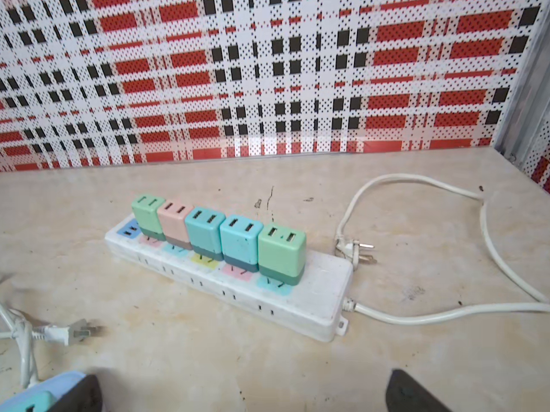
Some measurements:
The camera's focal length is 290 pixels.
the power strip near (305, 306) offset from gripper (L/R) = right 2 inches
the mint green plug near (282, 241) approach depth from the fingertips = 6 inches
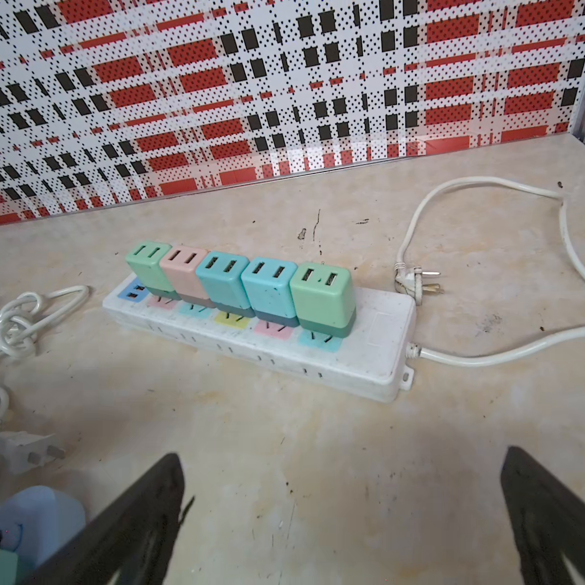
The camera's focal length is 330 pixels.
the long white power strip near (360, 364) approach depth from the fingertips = 5 inches
